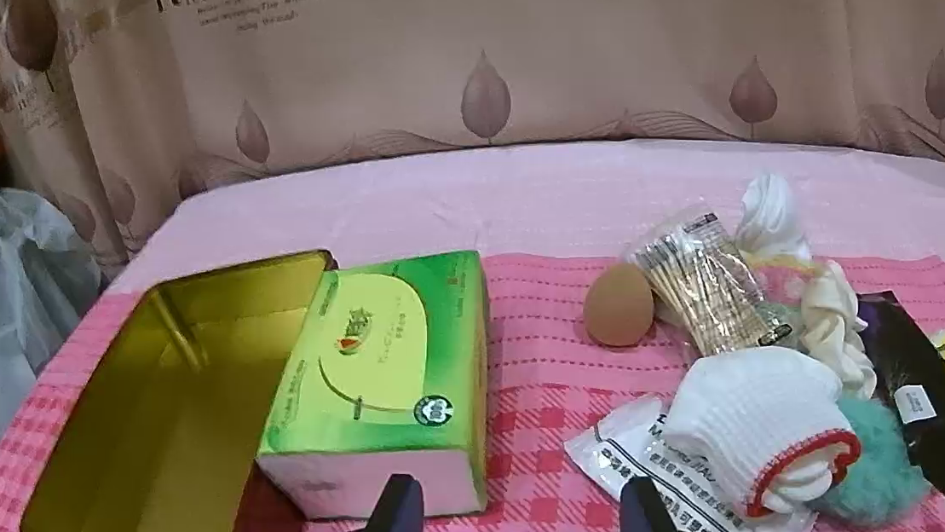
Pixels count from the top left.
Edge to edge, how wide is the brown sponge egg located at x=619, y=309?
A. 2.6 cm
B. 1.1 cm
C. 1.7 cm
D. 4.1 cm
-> D
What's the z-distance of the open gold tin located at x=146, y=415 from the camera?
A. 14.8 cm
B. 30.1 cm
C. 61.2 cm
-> B
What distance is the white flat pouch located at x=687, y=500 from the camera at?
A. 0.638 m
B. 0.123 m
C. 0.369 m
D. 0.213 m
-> D
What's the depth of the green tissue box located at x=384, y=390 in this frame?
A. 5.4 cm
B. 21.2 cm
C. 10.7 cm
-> B
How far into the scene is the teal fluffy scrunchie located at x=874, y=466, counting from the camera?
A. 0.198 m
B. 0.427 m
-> A
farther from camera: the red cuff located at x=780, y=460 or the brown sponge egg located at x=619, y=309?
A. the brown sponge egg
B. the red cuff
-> A
